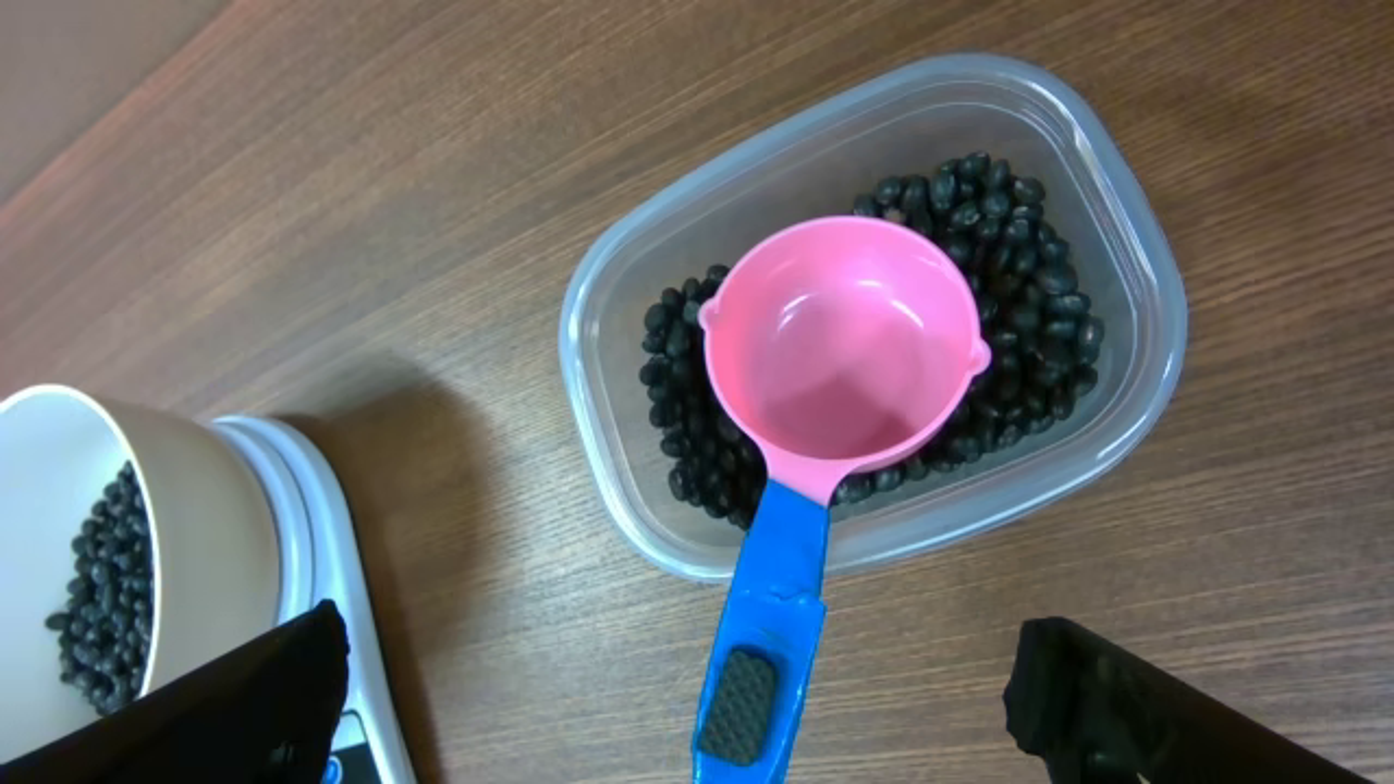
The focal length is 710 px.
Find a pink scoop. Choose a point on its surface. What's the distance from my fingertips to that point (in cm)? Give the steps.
Where the fingertips would meet: pixel (688, 650), depth: about 9.5 cm
Pink scoop: pixel (850, 351), depth: about 22.3 cm
Forward = object depth - fingertip depth = 22.3 - 9.5 = 12.8 cm
Right of the fingertips: about 5.1 cm
Down from the fingertips: about -4.7 cm
Total distance = sqrt(forward^2 + right^2 + down^2) = sqrt(12.8^2 + 5.1^2 + (-4.7)^2) = 14.6 cm
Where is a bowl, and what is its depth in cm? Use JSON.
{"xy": [75, 434], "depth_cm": 32.3}
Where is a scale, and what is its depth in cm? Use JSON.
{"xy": [321, 569], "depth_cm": 32.4}
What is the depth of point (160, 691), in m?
0.07
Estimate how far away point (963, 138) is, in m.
0.20
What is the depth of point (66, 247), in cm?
47.2
